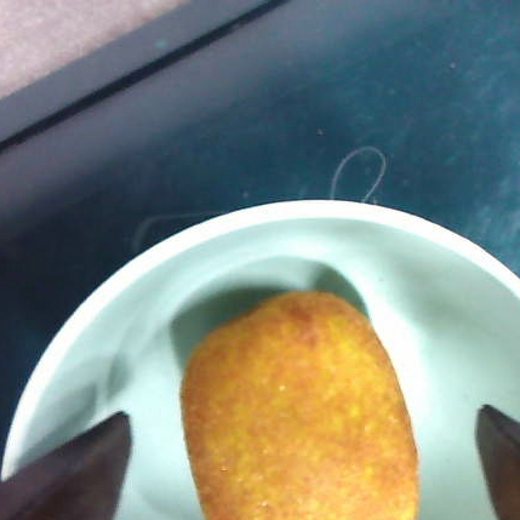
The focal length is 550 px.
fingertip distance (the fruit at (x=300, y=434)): 4 mm
